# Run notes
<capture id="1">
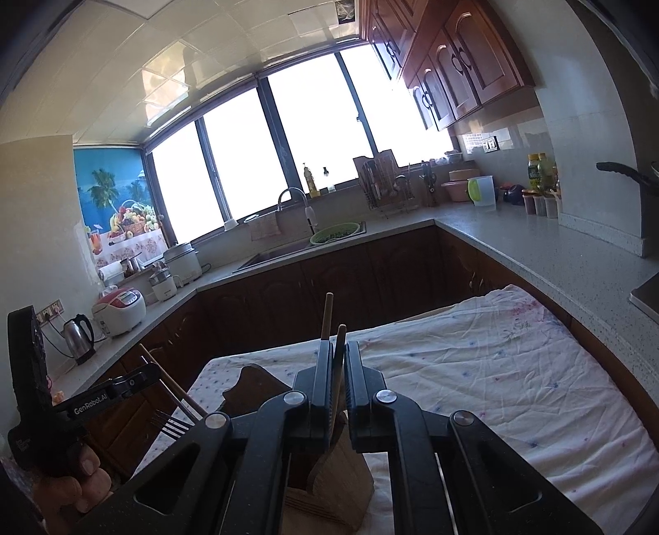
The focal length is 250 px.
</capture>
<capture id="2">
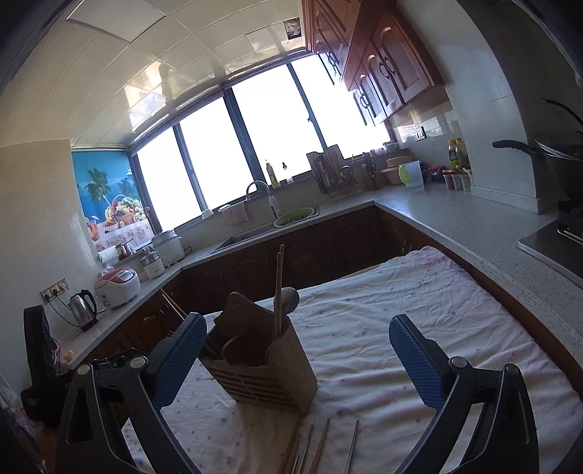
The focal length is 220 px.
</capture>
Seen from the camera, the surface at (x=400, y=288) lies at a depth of 0.47 meters.
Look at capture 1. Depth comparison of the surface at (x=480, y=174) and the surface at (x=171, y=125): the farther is the surface at (x=171, y=125).
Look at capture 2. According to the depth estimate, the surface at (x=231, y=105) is 1.80 meters from the camera.
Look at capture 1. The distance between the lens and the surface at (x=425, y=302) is 1.30 meters.
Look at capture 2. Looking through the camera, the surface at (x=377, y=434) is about 0.19 meters away.
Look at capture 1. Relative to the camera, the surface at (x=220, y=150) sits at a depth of 1.81 meters.
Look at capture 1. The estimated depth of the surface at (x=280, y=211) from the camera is 1.74 meters.
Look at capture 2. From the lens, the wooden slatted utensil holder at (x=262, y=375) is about 0.24 meters away.
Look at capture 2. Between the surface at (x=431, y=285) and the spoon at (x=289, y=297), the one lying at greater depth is the surface at (x=431, y=285).
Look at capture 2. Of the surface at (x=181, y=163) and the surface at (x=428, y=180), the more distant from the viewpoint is the surface at (x=181, y=163).
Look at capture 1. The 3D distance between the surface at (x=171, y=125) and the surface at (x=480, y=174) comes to 2.64 meters.
